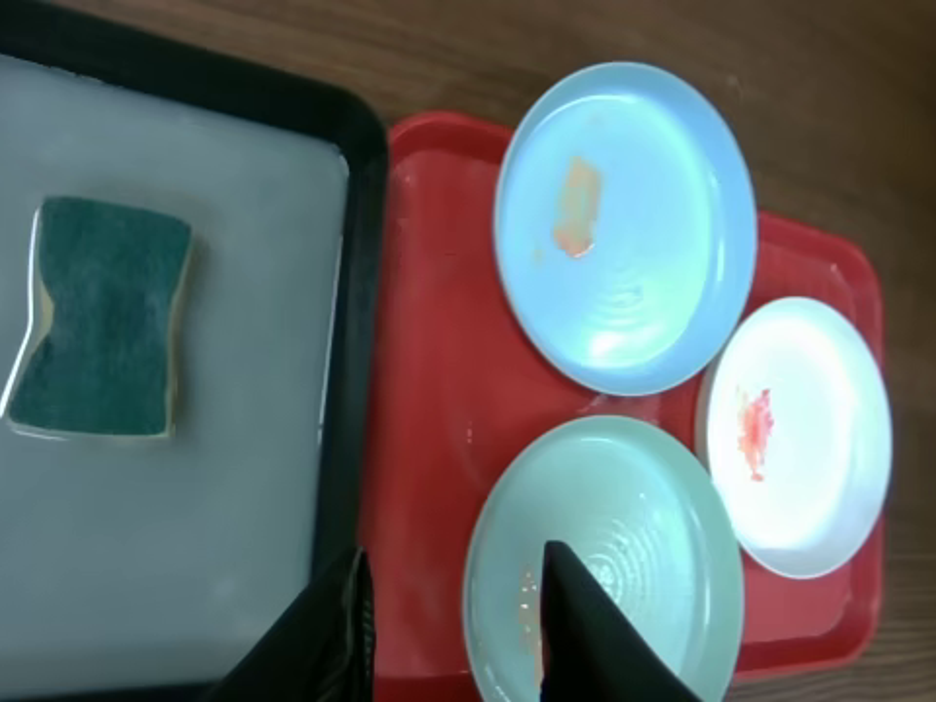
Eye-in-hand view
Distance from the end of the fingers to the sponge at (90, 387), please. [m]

0.197 m

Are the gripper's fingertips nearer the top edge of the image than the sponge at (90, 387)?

no

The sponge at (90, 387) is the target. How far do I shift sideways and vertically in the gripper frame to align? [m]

0.137 m to the left; 0.043 m down

